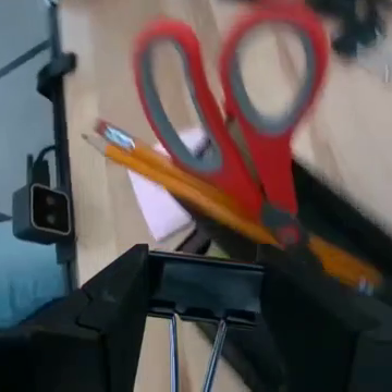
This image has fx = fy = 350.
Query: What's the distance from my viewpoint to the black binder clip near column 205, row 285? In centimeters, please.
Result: 9.7
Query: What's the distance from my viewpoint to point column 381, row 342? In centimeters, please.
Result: 5.5
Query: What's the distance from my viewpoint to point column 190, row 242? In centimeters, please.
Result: 26.7
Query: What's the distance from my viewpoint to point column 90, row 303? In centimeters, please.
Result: 6.6
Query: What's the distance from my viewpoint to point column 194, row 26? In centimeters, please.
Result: 33.6
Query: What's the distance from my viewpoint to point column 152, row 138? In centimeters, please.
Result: 31.9
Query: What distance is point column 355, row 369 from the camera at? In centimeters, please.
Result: 6.1
